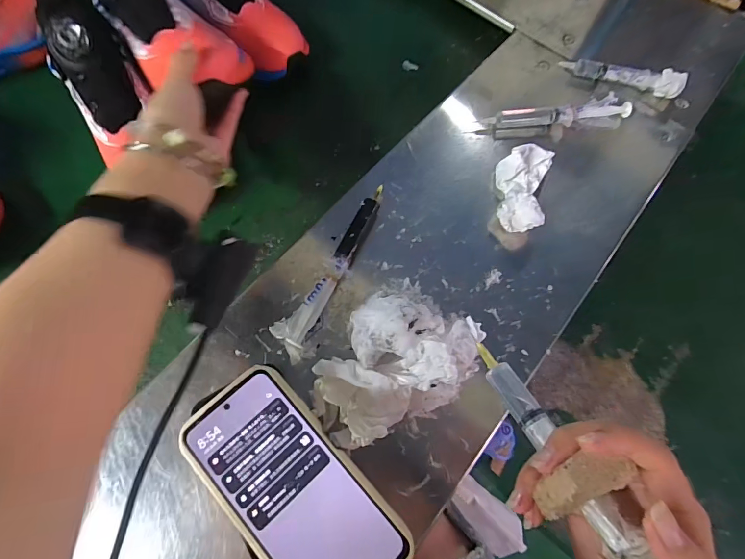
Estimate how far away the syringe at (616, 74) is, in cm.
44.5
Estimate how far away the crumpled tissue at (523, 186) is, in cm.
38.1
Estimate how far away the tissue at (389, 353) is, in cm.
30.1
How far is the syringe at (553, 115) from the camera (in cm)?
42.5
